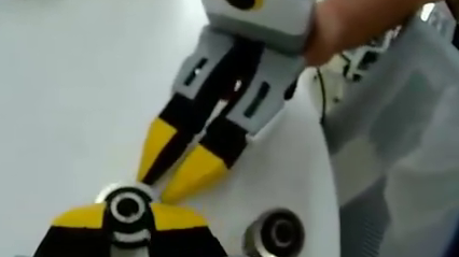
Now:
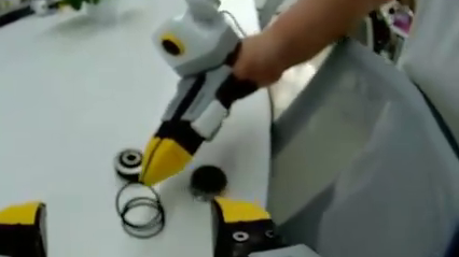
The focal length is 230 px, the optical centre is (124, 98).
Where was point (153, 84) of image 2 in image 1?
[150, 59]
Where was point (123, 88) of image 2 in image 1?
[106, 65]
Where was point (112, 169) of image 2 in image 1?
hidden
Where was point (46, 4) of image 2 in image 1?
out of view
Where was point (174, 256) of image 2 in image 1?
out of view
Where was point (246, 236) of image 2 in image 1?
on the gripper
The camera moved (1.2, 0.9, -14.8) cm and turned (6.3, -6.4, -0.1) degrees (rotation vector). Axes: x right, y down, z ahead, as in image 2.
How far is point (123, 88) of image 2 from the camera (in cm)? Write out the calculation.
Same point in image 1: (106, 65)
Lens distortion: small
Without the rotation = (106, 65) rotated by (-6.3, 6.4, 0.1) degrees = (132, 91)
Parallax in x = 132 - 123 = 9 px, too small to triangulate
Depth by eye: about 43.9 cm
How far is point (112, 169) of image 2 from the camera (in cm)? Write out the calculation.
Same point in image 1: hidden, so can't triangulate
Depth by eye: about 27.6 cm
